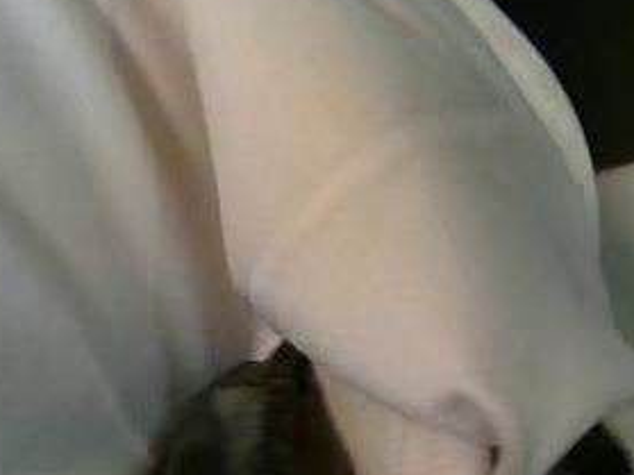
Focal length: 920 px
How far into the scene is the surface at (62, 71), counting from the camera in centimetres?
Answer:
approximately 9.8 cm
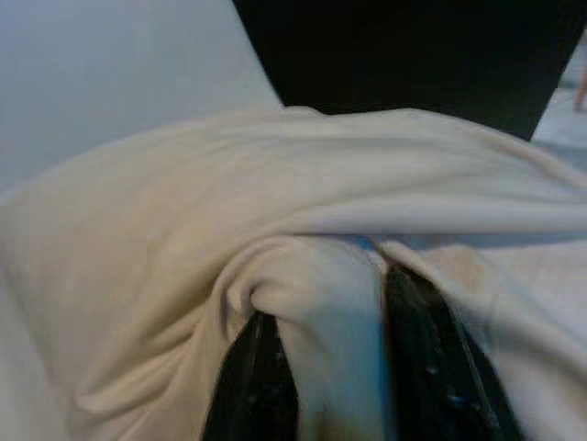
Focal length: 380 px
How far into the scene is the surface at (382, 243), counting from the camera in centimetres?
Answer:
approximately 10.5 cm
